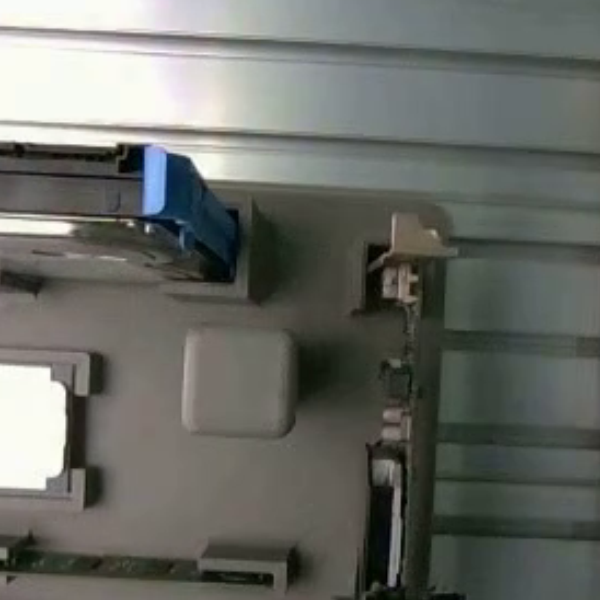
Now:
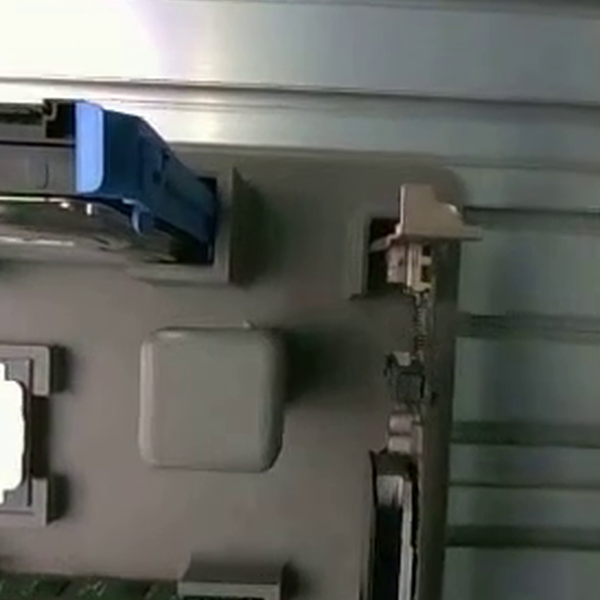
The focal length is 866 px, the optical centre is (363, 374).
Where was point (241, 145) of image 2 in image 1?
[258, 182]
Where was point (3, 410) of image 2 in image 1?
[48, 407]
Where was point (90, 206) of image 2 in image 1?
[149, 226]
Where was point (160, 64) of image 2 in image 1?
[190, 113]
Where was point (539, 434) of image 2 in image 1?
[515, 436]
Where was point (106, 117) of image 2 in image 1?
[168, 157]
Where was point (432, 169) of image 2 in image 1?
[420, 204]
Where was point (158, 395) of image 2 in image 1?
[199, 375]
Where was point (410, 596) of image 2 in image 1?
[399, 560]
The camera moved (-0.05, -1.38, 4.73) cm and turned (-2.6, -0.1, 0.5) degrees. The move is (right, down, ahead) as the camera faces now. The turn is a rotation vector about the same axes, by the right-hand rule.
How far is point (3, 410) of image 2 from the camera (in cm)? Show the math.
Match in image 1: (48, 407)
Lens distortion: small
Without the rotation = (48, 407) rotated by (2.6, 0.1, -0.5) degrees = (50, 370)
Parallax in x = 50 - 3 = 47 px
Pixels from centre = 50 - 363 = -313 px
Depth = (focal length * move right - pixels from centre * move ahead) / parallax = (866 * (-0.05) - (-313) * 4.73) / 47 = (-43.3 - (-1480.49)) / 47 = 1437.19 / 47 = 30.6 cm
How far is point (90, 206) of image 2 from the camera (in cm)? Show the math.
Match in image 1: (149, 226)
Lens distortion: small
Without the rotation = (149, 226) rotated by (2.6, 0.1, -0.5) degrees = (147, 187)
Parallax in x = 147 - 90 = 57 px
Pixels from centre = 147 - 363 = -216 px
Depth = (focal length * move right - pixels from centre * move ahead) / parallax = (866 * (-0.05) - (-216) * 4.73) / 57 = (-43.3 - (-1021.68)) / 57 = 978.38 / 57 = 17.2 cm
